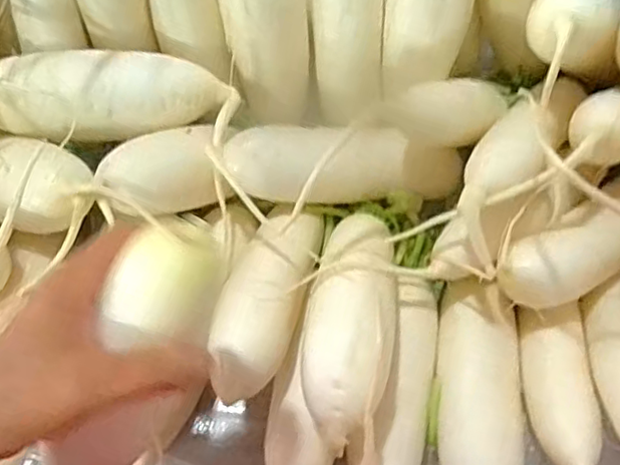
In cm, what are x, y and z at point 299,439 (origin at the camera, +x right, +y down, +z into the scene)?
(-0.7, 14.2, 42.7)

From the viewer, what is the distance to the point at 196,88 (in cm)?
47.8

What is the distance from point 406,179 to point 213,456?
266 mm

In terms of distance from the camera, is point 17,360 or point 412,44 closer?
point 17,360

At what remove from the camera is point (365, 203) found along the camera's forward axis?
0.508 meters

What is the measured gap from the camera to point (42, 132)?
451 millimetres

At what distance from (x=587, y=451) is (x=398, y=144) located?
251 mm

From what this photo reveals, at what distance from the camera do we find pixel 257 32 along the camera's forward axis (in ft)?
1.552

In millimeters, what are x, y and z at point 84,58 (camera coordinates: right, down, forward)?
(-162, -125, 448)

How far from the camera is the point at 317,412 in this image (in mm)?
388

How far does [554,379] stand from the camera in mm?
434

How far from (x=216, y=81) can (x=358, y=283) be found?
0.200 meters

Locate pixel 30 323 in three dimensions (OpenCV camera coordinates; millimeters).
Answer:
(-116, 38, 257)

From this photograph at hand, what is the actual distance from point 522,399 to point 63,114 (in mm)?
381

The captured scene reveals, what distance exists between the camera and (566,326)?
468mm

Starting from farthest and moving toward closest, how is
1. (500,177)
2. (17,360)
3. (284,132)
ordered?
(284,132)
(500,177)
(17,360)

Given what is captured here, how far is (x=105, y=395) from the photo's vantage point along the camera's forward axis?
252 mm

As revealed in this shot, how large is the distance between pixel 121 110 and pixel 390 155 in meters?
0.206

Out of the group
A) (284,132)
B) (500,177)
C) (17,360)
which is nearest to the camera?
(17,360)

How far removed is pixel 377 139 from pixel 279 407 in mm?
215

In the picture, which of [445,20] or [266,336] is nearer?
[266,336]

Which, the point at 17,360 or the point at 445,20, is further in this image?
the point at 445,20

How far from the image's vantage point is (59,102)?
43.6 centimetres
